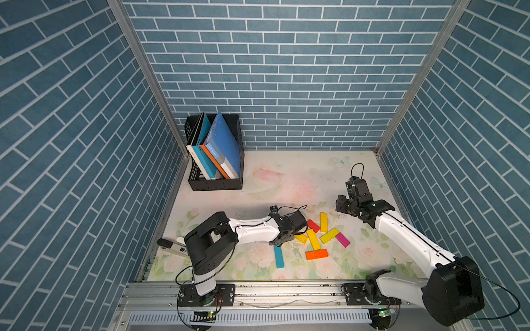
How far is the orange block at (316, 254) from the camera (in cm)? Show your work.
True span ~ 9.5 cm
Edges: (305, 256), (328, 253)
Span in the image = sqrt((328 - 305)**2 + (256 - 253)**2) = 23 px
Focal length ~ 200 px
Distance = focal length * true span / span in the image = 200 * 9.5 / 23 = 82.6 cm
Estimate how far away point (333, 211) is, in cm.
98.0
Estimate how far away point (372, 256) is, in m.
0.851
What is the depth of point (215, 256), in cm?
45.3
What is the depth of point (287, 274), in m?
0.804
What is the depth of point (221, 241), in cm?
46.3
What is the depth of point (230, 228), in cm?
49.6
